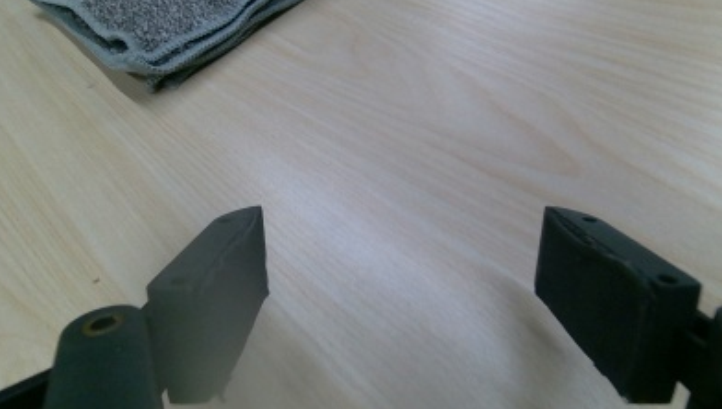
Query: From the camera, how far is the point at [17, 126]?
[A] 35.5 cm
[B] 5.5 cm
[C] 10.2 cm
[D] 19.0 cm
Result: D
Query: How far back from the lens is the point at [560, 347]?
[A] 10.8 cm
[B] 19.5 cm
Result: A
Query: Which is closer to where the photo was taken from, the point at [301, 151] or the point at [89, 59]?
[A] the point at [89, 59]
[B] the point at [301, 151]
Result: B
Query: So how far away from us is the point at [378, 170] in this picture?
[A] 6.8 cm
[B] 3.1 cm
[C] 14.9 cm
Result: C
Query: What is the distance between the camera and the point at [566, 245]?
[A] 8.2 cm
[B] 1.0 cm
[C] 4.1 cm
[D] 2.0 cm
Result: A
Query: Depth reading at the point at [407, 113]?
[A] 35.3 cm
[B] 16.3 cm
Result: B
